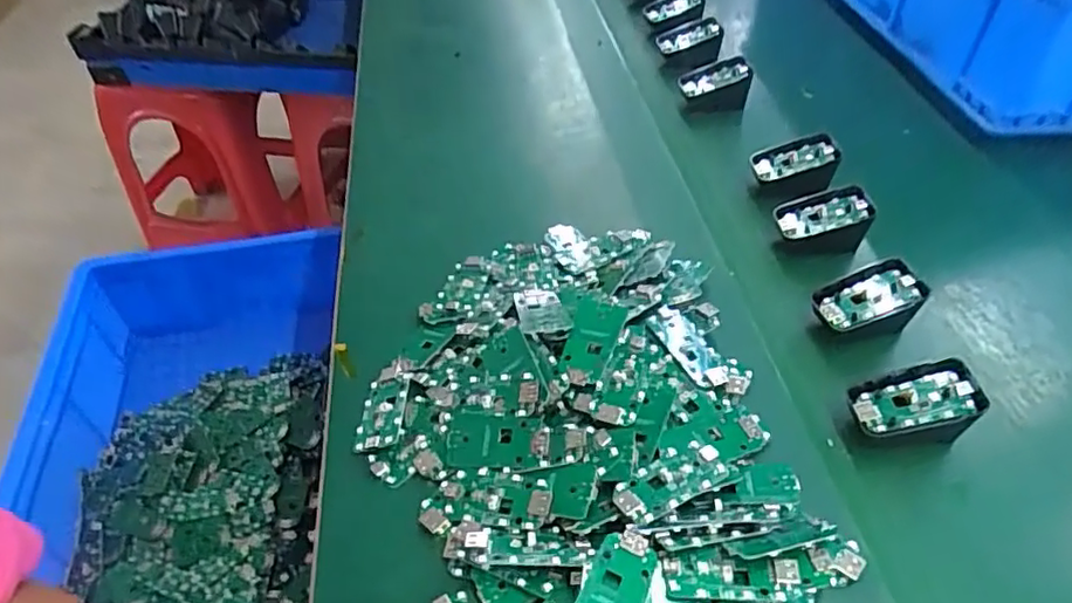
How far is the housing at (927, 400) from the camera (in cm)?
41.5
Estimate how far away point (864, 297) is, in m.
0.46
